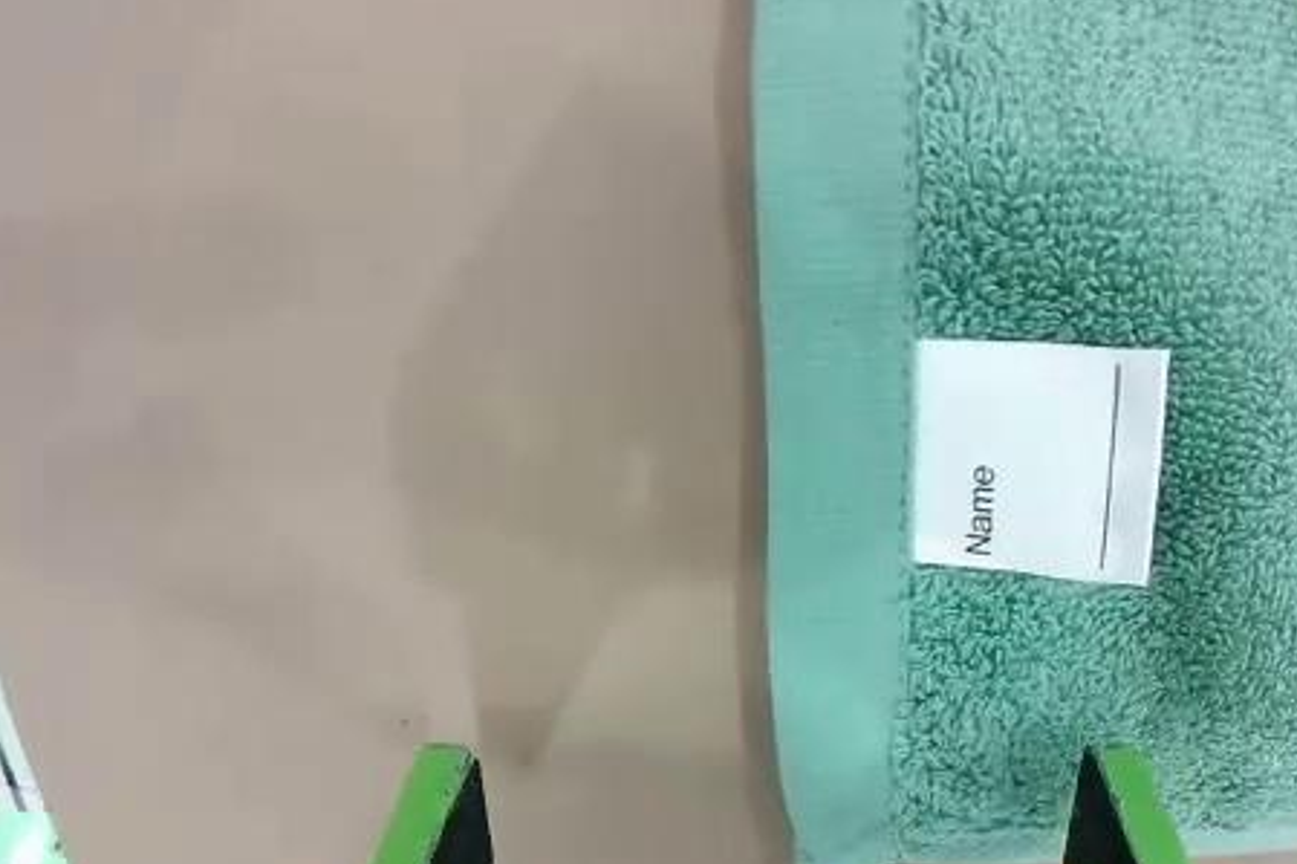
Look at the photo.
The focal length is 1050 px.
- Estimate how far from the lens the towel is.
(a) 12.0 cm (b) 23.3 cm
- a
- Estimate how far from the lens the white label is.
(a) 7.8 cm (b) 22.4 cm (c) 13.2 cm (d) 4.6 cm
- c
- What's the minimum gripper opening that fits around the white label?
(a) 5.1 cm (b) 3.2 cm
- b
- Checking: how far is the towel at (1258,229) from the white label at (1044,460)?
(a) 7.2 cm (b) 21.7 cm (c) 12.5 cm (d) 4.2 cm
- d
